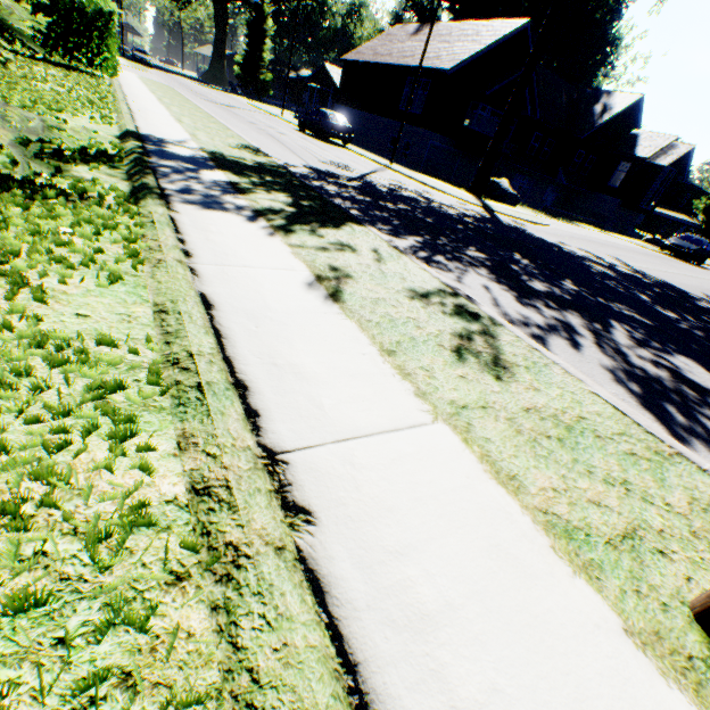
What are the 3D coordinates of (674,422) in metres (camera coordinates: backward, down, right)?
(-3.56, 0.66, 3.12)

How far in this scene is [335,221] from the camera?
599 centimetres

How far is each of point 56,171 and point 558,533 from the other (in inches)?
242

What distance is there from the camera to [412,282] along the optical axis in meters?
4.49

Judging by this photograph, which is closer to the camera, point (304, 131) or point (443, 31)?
point (304, 131)

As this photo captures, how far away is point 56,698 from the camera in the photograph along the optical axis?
99cm

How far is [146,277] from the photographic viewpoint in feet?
9.84

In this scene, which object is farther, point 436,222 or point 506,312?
point 436,222

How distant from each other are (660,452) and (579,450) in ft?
2.77

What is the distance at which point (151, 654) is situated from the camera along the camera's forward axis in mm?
1118

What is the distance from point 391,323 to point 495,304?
2.43 meters

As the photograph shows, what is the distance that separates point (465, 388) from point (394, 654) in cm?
186

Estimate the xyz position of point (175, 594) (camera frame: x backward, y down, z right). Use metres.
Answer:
(-1.26, 0.83, -0.62)

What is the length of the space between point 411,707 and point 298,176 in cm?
929

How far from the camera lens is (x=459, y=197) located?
16109mm

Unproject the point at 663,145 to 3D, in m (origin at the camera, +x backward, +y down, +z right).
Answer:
(-31.67, -18.18, 26.76)

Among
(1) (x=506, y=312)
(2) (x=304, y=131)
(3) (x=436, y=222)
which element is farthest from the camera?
(2) (x=304, y=131)

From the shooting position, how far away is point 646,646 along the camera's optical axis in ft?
4.84

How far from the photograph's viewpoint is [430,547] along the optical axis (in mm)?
1578

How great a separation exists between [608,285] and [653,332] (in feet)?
10.0

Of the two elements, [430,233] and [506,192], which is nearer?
[430,233]

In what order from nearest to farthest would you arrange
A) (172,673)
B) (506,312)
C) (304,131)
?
(172,673) → (506,312) → (304,131)

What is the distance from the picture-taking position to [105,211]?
12.8 ft
